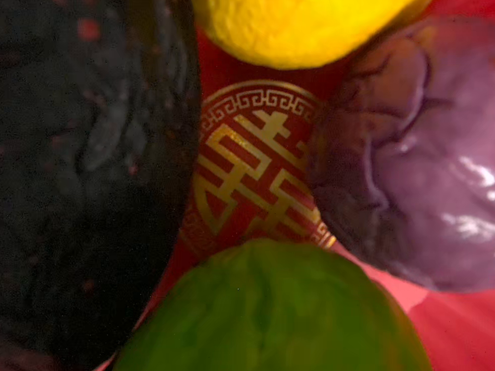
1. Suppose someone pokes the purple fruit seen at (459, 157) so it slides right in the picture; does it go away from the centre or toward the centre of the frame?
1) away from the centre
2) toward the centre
1) away from the centre
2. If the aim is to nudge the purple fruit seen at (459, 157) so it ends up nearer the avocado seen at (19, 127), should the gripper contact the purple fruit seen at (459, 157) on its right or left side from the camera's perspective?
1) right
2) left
1) right
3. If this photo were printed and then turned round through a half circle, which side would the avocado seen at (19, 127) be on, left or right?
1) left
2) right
2) right
